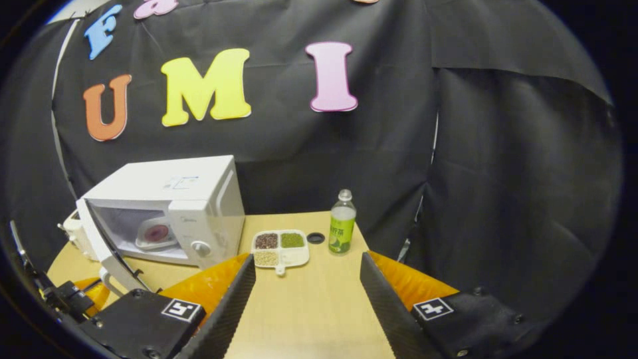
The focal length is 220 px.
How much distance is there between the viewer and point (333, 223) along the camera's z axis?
508 mm

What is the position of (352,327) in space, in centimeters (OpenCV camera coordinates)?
(7.7, 34.0, 32.9)

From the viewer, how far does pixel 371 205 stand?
923 millimetres

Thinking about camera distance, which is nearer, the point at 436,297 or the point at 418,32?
the point at 436,297

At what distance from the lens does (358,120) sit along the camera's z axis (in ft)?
2.509

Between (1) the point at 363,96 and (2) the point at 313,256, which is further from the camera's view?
(1) the point at 363,96

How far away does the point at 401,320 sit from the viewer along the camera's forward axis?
0.067 metres

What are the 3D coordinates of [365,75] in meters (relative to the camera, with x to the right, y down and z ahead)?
(0.183, -0.435, 0.693)

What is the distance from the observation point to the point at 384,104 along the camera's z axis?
74.9 centimetres

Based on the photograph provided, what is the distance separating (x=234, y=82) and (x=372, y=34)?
22.27 inches

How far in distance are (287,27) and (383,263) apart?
85.2 cm

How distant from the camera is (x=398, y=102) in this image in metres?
0.745

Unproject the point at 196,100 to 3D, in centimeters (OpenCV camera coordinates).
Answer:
(-44.9, -33.2, 64.3)

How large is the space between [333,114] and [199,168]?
1.650 feet

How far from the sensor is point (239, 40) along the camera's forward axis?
1.931ft

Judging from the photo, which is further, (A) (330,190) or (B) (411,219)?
(B) (411,219)

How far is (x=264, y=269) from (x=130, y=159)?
0.735 metres

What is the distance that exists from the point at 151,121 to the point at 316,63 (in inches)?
26.27

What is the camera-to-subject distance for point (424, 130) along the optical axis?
2.601ft

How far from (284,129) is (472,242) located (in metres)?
0.863

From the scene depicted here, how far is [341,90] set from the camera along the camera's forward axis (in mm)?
709

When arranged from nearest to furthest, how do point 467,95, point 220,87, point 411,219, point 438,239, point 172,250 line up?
1. point 172,250
2. point 467,95
3. point 220,87
4. point 438,239
5. point 411,219

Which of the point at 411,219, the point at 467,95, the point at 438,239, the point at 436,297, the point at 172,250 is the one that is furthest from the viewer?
the point at 411,219
